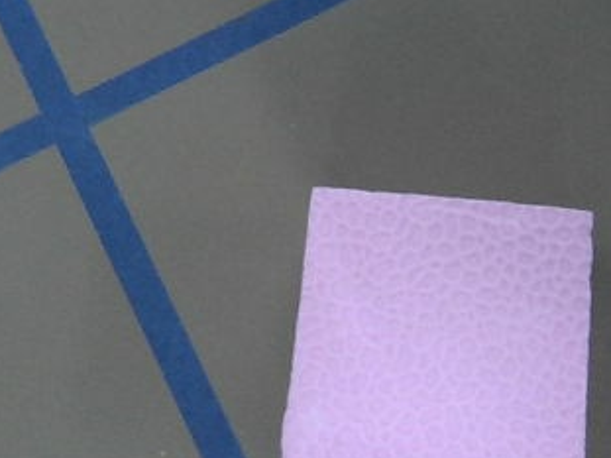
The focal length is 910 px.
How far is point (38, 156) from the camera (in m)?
0.256
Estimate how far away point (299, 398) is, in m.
0.180
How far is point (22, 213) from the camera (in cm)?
25.3
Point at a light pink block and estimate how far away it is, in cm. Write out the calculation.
Position in the image: (441, 329)
Opposite edges: (297, 337), (587, 363)
Apparent size = √((587 - 297)² + (363 - 337)²) = 291 px
Actual size ≈ 5.8 cm
Depth = focal length × actual size / apparent size = 910 × 5.8 / 291 = 18.1 cm
